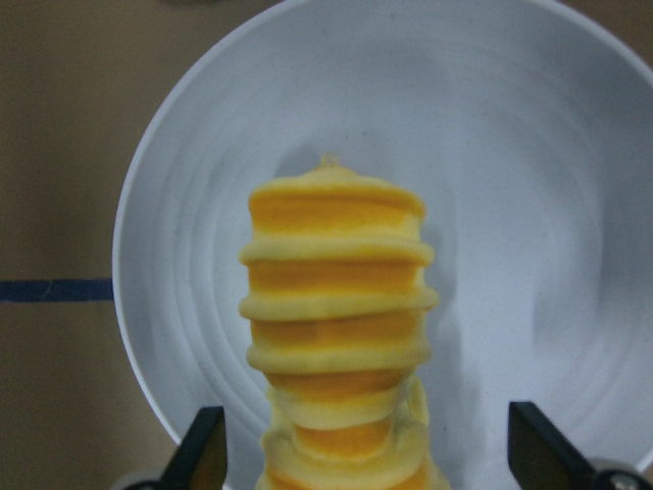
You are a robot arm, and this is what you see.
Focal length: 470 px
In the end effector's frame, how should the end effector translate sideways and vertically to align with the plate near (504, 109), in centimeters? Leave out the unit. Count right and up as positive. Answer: [4.9, 10.5]
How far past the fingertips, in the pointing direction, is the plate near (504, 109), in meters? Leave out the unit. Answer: 0.013
